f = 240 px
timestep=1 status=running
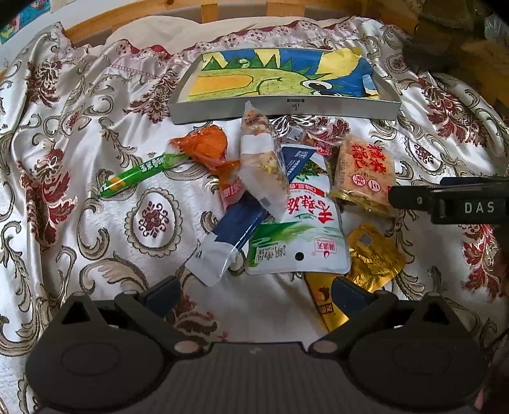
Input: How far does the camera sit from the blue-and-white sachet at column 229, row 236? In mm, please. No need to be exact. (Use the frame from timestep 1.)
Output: 204
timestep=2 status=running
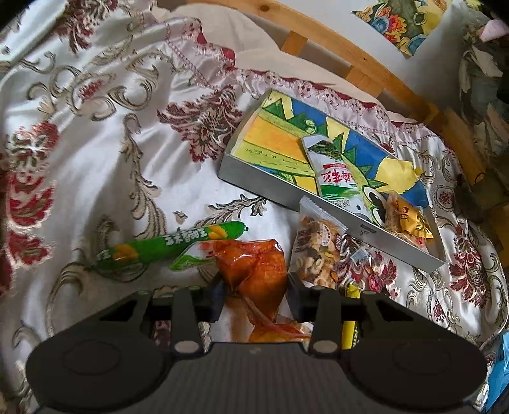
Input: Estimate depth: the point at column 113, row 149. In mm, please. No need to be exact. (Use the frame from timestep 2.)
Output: 168
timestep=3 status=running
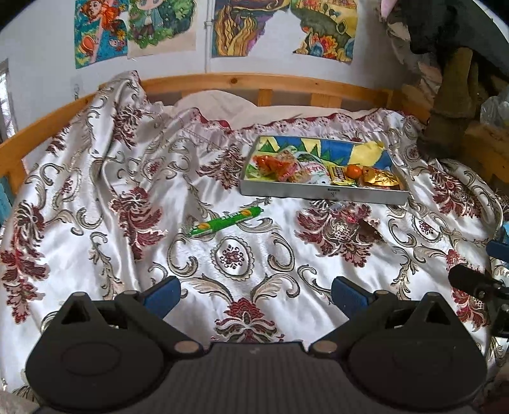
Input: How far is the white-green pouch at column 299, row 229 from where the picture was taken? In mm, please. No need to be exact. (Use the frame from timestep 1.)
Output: 199
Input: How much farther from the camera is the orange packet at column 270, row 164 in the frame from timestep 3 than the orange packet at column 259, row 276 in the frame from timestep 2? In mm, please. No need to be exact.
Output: 348
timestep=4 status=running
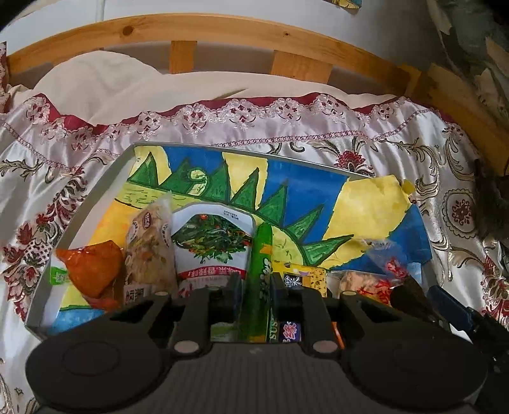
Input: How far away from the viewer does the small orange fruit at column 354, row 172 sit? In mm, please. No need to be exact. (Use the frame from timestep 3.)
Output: 460
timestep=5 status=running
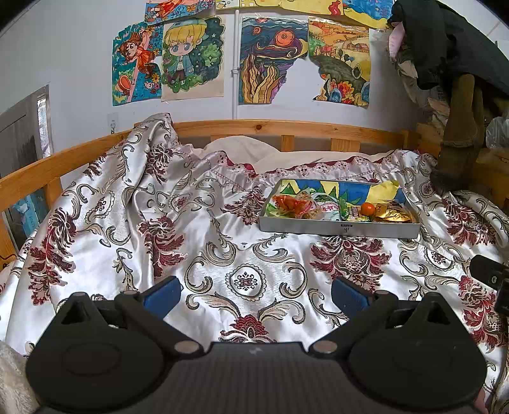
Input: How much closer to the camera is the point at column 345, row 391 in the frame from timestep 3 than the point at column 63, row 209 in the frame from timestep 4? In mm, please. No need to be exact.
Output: 157
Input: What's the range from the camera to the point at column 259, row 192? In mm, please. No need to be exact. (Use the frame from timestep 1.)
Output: 182
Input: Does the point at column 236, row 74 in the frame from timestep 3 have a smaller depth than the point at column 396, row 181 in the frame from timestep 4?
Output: No.
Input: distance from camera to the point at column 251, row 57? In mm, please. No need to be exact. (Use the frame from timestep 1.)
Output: 428
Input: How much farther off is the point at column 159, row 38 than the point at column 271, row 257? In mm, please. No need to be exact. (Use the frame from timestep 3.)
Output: 245
